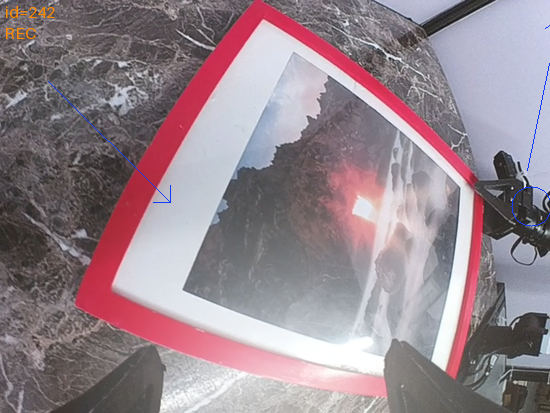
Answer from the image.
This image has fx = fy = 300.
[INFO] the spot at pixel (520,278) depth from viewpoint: 0.566 metres
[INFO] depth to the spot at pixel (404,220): 0.317 metres
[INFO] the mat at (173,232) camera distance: 0.205 metres
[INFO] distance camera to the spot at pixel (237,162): 0.238 metres
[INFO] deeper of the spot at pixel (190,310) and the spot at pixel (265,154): The spot at pixel (265,154)
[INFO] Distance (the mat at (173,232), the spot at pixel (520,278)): 0.841 metres
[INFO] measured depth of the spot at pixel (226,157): 0.235 metres
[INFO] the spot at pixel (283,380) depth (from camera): 0.220 metres
